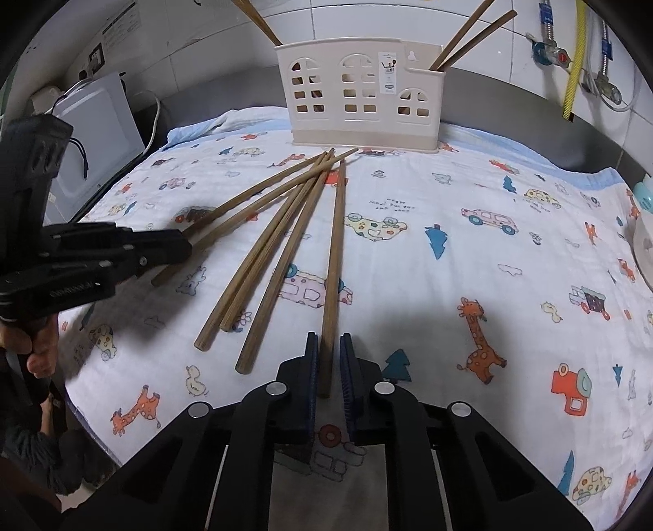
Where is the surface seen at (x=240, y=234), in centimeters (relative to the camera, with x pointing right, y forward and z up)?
(-6.9, 19.2, 3.5)

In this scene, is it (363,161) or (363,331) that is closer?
(363,331)

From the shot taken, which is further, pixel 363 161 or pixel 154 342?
pixel 363 161

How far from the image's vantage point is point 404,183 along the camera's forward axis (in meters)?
0.22

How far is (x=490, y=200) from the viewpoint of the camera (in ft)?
0.65

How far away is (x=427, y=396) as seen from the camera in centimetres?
10.6

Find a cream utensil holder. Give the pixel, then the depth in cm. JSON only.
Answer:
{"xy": [358, 94], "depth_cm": 22.4}

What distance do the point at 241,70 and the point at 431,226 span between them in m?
0.44

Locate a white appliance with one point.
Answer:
(97, 134)

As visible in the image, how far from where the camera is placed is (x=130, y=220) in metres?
0.24

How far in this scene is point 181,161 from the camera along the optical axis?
0.33 meters

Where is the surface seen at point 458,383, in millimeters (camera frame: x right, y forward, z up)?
(68, 107, -54)

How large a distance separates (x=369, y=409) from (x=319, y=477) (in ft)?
0.17

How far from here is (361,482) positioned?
8.4 cm

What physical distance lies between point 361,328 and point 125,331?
0.567 ft

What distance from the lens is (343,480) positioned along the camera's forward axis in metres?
0.09

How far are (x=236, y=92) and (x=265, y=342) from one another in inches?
18.07

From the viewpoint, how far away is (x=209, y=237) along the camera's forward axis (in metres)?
0.19

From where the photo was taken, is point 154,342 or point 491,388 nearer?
point 491,388
